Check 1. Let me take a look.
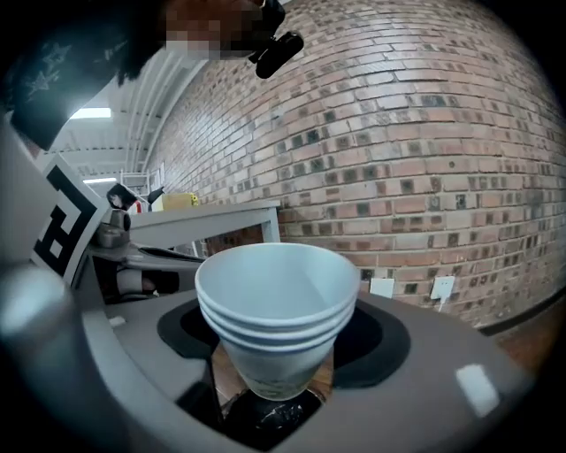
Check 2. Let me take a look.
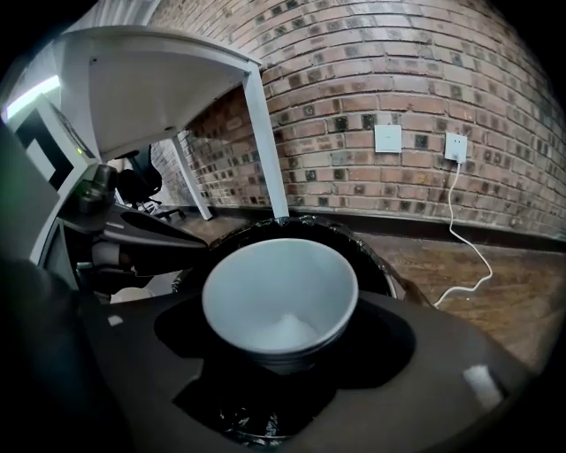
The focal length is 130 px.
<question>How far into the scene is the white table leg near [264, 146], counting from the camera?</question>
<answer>43.3 centimeters.</answer>
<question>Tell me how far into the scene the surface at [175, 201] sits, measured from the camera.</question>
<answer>135.8 centimeters.</answer>
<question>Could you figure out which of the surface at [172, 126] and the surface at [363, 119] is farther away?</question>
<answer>The surface at [172, 126].</answer>
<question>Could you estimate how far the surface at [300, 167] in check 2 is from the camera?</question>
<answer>50.8 centimeters.</answer>
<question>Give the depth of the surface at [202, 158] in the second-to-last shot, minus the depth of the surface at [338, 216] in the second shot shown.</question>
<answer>28.6 centimeters.</answer>
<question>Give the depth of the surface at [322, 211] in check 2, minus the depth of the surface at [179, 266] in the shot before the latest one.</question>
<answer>47.4 centimeters.</answer>
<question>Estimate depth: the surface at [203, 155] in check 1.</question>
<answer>81.2 centimeters.</answer>
